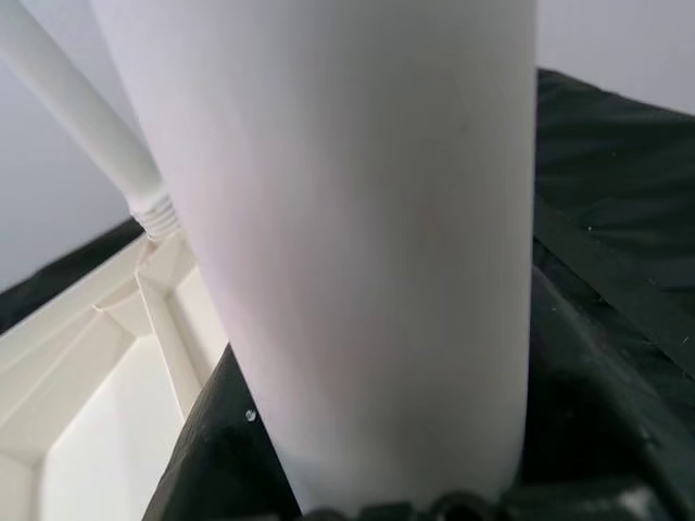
The z-distance from the camera to the spot at x=60, y=357 is 29 cm.
The range offset of the spot at x=16, y=46 beyond the leg @ x=349, y=218 is 19 cm.
Seen from the camera, of the spot at x=49, y=94 and the spot at x=140, y=255 the further one is the spot at x=140, y=255.
The spot at x=657, y=329 lies at roughly 18 cm from the camera.
The z-distance from the camera to the spot at x=433, y=481 is 6 cm.
